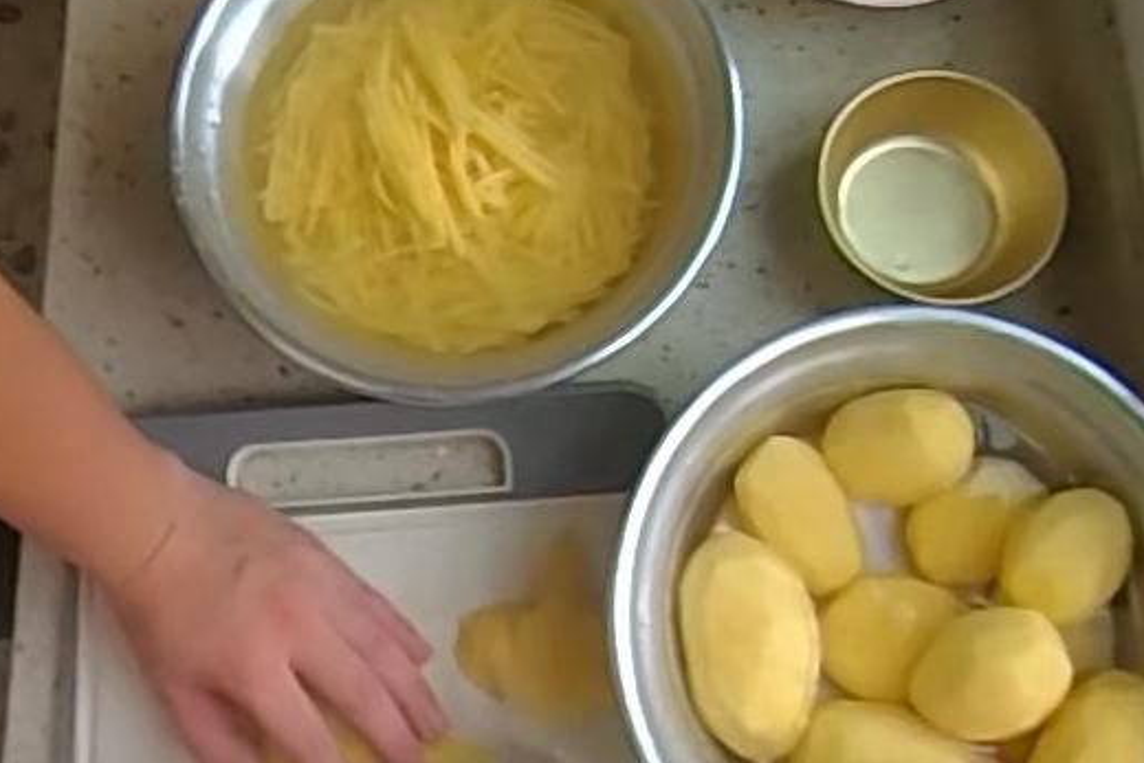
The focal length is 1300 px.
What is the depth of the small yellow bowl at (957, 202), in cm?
64.7
